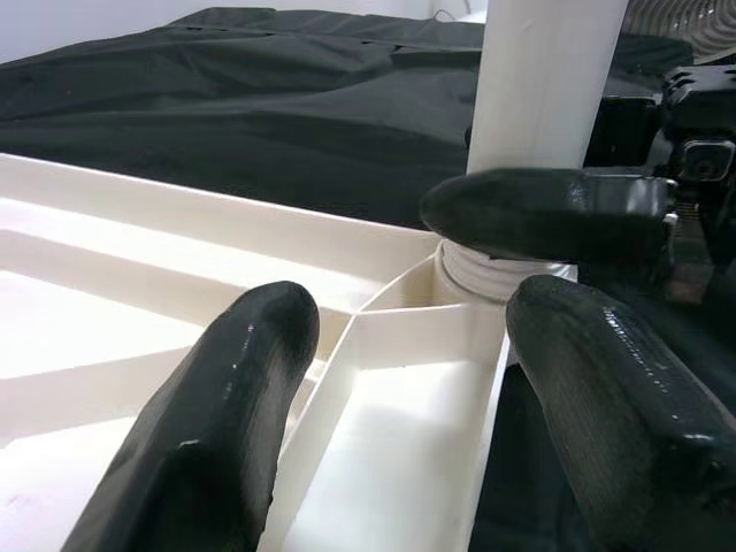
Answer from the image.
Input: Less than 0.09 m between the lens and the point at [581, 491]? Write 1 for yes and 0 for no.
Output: 1
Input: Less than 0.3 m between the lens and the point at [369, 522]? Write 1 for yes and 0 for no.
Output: 1
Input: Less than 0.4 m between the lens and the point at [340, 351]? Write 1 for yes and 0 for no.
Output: 1
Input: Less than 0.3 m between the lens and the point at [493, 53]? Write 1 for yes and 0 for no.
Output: 1
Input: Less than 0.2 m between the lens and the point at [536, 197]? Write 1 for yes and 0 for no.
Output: 1
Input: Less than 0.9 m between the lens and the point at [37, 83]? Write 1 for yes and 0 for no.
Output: 1
